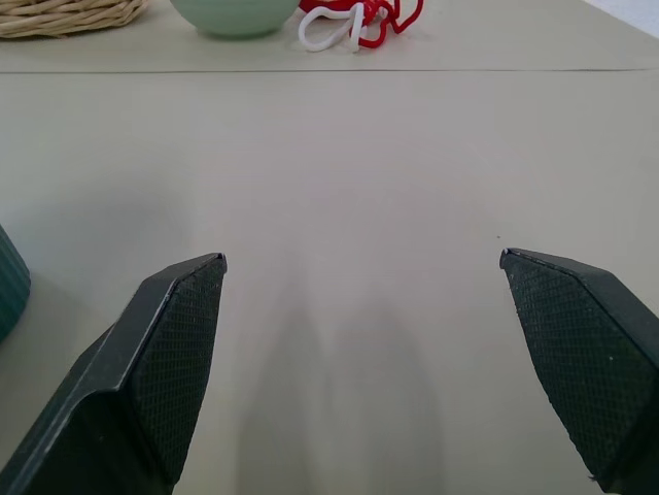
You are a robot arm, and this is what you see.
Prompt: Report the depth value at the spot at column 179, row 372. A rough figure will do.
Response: 0.07 m

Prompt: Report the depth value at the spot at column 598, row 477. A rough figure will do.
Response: 0.07 m

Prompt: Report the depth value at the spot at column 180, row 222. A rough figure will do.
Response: 0.17 m

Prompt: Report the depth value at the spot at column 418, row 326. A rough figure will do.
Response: 0.13 m

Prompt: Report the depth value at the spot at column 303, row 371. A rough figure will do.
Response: 0.12 m

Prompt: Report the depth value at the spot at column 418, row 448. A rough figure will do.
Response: 0.11 m

